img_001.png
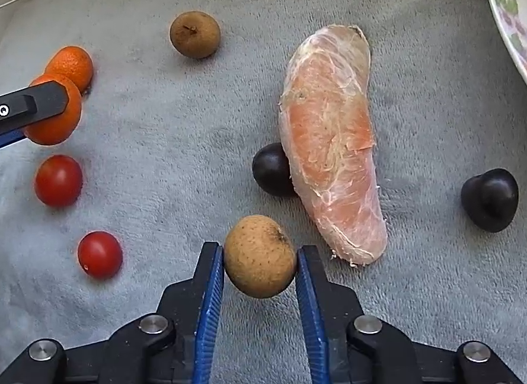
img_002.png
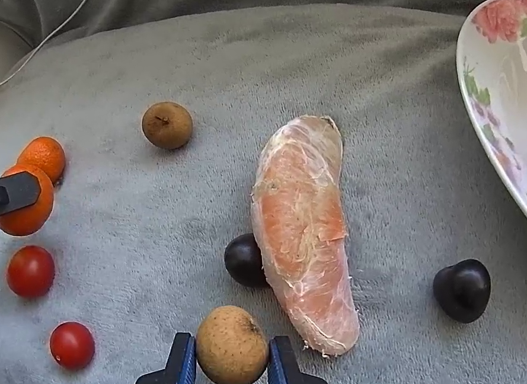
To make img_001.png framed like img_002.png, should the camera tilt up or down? up
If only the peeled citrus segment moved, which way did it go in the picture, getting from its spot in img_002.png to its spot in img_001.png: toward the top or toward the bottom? toward the top
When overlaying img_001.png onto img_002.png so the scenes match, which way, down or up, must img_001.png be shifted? down
